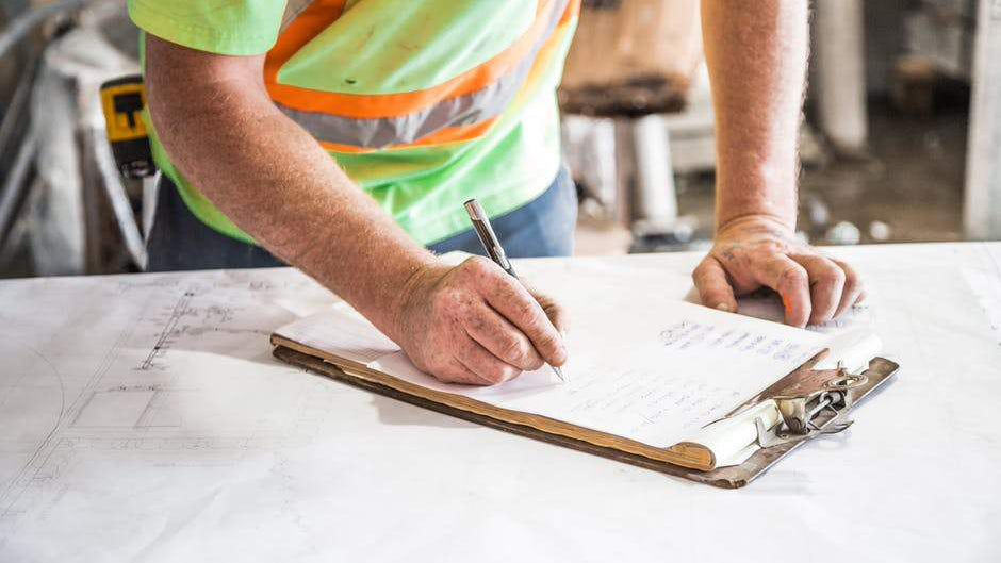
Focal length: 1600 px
[request] Not the length, the width: how wide is the pen seen at (495, 249)?
[reply] 1.0 cm
[request] Let me know the length of the clipboard.
A. 33.5 cm
B. 10.6 cm
C. 18.9 cm
D. 6.0 cm
[reply] A.
[request] Please estimate the real-world length of the pen seen at (495, 249), taking its longest visible dimension.
A. 9.0 cm
B. 4.1 cm
C. 6.1 cm
D. 13.2 cm
[reply] D.
